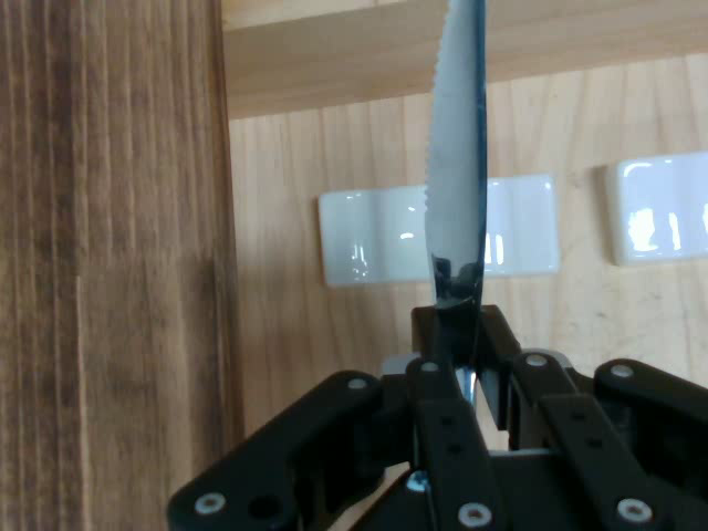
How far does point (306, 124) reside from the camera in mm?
324

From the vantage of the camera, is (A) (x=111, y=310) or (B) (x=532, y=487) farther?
(A) (x=111, y=310)

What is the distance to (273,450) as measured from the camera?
0.389 feet

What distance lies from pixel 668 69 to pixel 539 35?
7.2cm

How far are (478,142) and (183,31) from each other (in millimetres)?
120

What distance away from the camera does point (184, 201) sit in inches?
8.60

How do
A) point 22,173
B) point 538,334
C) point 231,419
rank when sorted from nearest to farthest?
1. point 231,419
2. point 22,173
3. point 538,334

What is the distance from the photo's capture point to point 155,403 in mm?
211

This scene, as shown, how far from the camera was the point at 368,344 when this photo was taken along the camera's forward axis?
1.002ft

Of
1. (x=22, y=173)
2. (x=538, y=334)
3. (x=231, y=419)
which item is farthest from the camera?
(x=538, y=334)

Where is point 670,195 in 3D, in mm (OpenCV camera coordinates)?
(129, -28, 276)

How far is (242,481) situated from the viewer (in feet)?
0.36

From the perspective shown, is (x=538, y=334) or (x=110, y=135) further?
(x=538, y=334)

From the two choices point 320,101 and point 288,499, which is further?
point 320,101

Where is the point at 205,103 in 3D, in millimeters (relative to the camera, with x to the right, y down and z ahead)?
(-50, -54, 223)

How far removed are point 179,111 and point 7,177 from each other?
65mm

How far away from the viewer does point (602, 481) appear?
0.320ft

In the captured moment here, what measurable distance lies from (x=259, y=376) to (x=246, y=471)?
8.02 inches

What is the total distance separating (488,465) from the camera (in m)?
0.10

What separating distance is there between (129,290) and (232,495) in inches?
4.97

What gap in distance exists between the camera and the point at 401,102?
0.32m

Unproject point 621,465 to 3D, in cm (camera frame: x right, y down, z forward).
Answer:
(4.0, 3.0, 10.2)

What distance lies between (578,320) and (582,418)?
18.3cm
